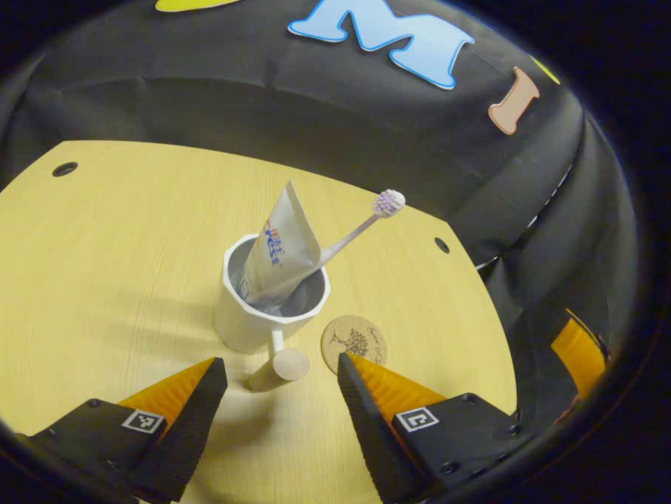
**need distance the point at (346, 165) to the point at (459, 350)
Measure in centimetres.**
52.0

**How far from the camera would you say the point at (459, 350) is in centimetres?**
37.1

**What's the distance to the point at (266, 106) from the camera position in centimetres?**
40.3

